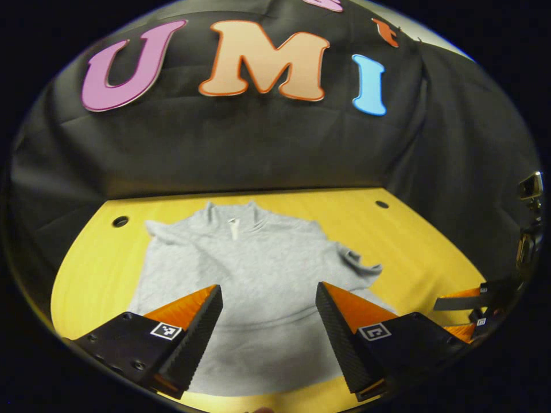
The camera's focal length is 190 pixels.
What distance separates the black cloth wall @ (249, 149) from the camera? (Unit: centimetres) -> Looks like 46.7 cm.
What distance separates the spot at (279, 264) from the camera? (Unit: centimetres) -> Looks like 31.0 cm.
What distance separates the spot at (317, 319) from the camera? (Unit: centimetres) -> Looks like 21.2 cm.
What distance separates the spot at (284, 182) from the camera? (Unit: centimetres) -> Looks like 56.1 cm.
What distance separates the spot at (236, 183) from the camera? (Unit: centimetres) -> Looks like 51.7 cm.
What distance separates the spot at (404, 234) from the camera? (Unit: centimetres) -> Looks like 43.5 cm.
